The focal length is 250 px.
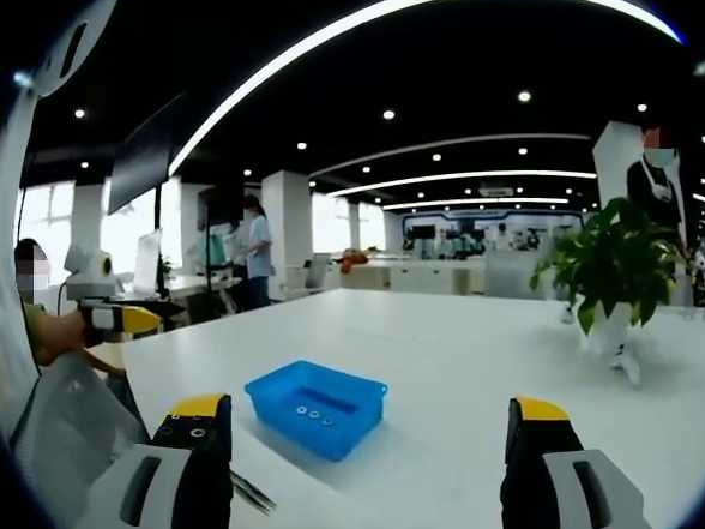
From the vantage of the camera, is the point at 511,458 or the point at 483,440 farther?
the point at 483,440

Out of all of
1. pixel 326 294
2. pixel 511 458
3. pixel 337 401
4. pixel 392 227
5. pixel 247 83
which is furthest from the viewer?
pixel 392 227

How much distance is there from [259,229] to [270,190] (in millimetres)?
2180

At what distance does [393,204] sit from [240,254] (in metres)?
3.935

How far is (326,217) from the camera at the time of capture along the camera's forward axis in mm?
5168

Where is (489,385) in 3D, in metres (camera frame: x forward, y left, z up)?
(0.345, -0.229, -0.202)

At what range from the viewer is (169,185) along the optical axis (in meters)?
3.387

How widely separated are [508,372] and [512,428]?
0.390 m

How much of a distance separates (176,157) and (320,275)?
8.879 feet

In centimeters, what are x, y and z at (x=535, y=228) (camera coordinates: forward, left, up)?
(406.8, -362.0, 77.2)

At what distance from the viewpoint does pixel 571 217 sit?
373.6 centimetres

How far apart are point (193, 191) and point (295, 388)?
4669 mm

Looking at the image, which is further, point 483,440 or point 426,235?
point 426,235

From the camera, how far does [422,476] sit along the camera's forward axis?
0.610ft

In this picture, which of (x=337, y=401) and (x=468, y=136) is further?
(x=468, y=136)

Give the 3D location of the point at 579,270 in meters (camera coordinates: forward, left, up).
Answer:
(0.329, -0.418, -0.004)

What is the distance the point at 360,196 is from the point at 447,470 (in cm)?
535.8

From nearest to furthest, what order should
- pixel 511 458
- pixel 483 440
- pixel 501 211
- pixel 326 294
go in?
pixel 511 458, pixel 483 440, pixel 326 294, pixel 501 211

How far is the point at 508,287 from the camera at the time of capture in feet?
4.715

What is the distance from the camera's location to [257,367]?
46.6 centimetres

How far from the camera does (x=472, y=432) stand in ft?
0.795

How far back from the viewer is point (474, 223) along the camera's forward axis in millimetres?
4838

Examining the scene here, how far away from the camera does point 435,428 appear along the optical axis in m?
0.264
